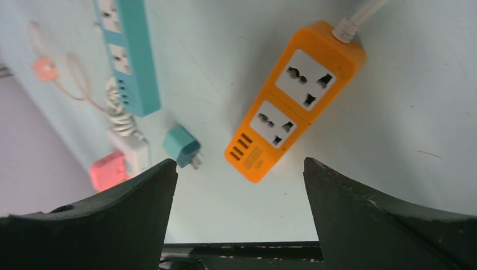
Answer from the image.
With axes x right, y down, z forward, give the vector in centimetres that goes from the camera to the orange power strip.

[5.3, -4.8, 15.9]

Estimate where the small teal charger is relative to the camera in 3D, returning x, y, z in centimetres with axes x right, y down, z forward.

[-7.7, 1.3, 31.8]

